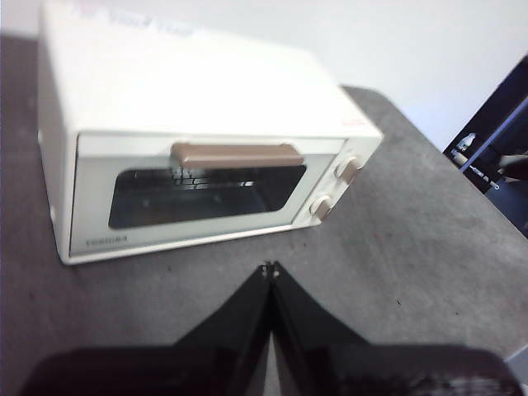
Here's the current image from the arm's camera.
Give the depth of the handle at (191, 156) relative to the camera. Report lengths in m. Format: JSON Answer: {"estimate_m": 0.323}
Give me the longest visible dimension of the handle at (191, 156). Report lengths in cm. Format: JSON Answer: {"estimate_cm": 13.1}
